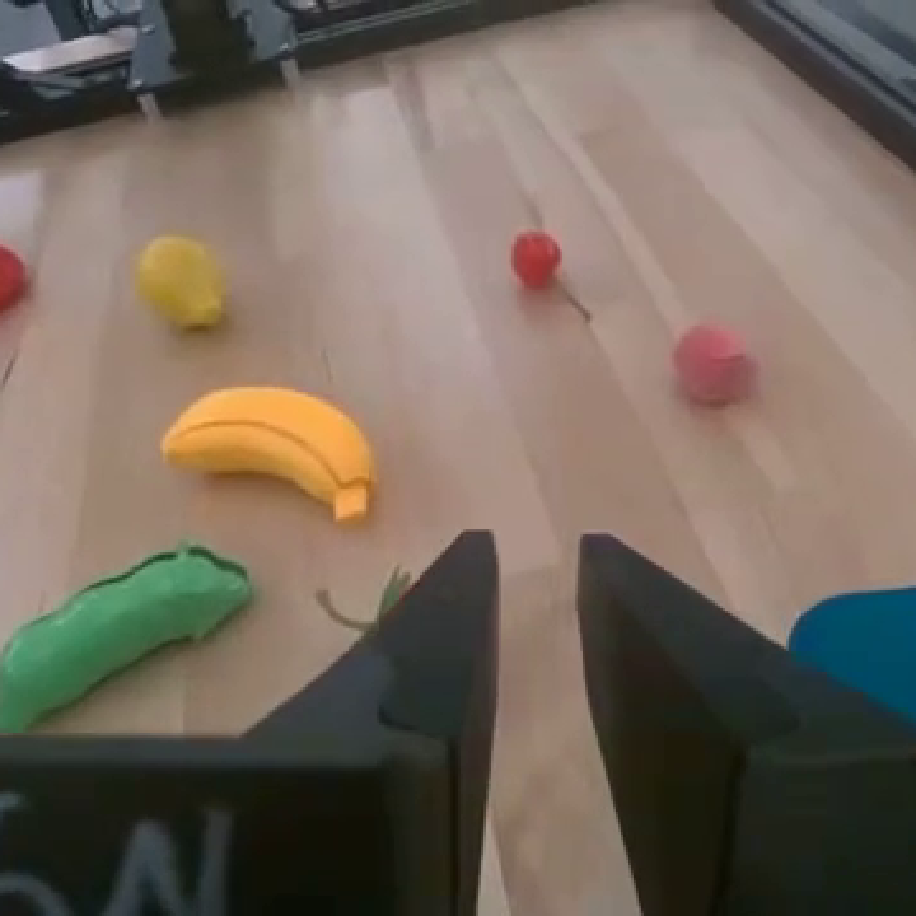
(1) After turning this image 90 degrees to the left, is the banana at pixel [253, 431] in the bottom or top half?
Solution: bottom
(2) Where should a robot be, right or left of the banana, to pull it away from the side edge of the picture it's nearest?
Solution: right
